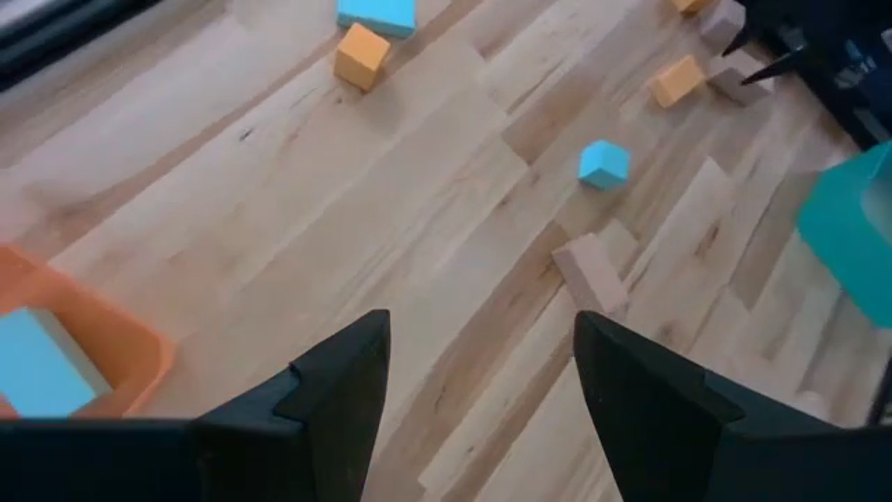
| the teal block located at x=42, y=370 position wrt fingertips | left: 22 cm / down: 8 cm / forward: 10 cm |
